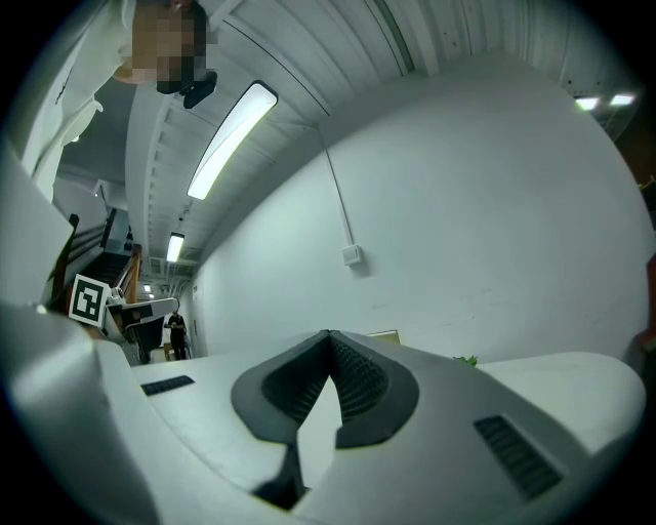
**Which lies at the greater depth: point column 342, row 146 or point column 458, row 257?**
Point column 342, row 146

**Which lies at the greater depth: point column 327, row 250 or point column 240, row 310?**
Point column 240, row 310

**Which lies at the greater depth: point column 204, row 200 or point column 310, row 233?**
Point column 204, row 200

**Looking at this photo, what's the depth of point column 223, row 176? (in cm) Roughly is fine.**
Approximately 142 cm

**Measure the straight-line distance from point column 223, row 176 to point column 240, row 310. (in cm) Roughly is fine.**
Approximately 148 cm

**How far is point column 310, row 233 located from point column 204, row 200? (in cm) Roughly is fine.**
Approximately 178 cm

